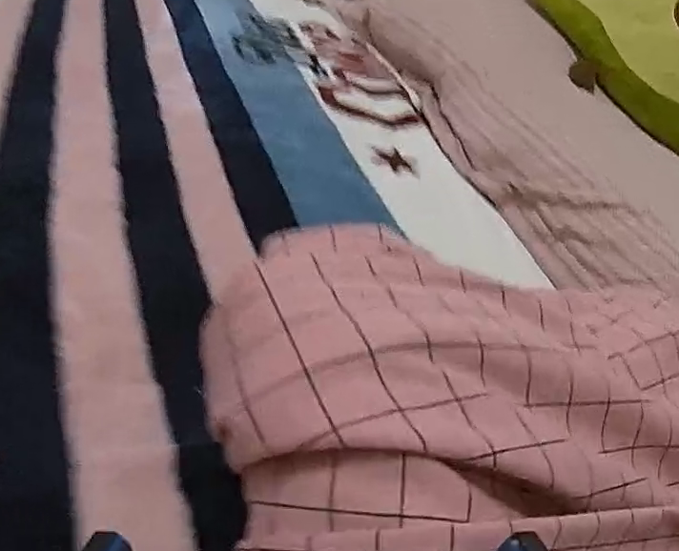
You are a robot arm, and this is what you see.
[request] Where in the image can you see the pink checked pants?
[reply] column 464, row 447
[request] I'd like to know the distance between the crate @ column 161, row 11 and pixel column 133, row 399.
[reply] Crate not visible.
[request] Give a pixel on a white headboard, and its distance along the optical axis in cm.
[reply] No white headboard in view.
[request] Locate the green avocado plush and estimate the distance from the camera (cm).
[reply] column 673, row 37, 52 cm
